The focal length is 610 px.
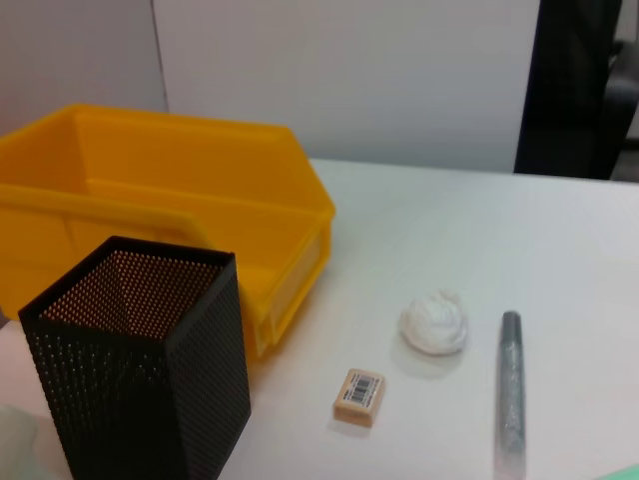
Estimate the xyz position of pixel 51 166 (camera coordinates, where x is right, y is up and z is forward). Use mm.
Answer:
(-193, 56, 455)

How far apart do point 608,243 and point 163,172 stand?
365 millimetres

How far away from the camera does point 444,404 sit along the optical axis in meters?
0.355

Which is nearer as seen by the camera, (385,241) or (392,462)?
(392,462)

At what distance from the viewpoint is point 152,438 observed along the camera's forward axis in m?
0.275

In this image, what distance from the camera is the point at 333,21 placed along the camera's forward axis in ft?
2.135

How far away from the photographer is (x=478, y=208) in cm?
57.0

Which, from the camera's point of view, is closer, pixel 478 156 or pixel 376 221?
pixel 376 221

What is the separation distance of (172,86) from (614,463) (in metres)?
0.584

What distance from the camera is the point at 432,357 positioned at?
0.391m

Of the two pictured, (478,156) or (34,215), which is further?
(478,156)

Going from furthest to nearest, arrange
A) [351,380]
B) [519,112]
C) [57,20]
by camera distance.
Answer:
[519,112]
[57,20]
[351,380]

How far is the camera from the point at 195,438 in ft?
0.925

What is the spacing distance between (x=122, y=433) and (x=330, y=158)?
498mm

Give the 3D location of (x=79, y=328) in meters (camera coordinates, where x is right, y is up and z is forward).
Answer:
(-0.096, -0.036, 0.253)

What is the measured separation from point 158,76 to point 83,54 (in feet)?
0.470

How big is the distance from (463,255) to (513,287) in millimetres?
55

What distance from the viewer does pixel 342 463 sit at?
1.054 ft

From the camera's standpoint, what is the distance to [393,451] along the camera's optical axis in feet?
1.075

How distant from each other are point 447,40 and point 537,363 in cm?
38.8

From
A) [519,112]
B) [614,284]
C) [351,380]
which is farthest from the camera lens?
[519,112]

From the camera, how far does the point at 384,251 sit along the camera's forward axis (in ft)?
1.664

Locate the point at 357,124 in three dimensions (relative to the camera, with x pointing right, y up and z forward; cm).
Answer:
(5.3, 13.6, 70.3)
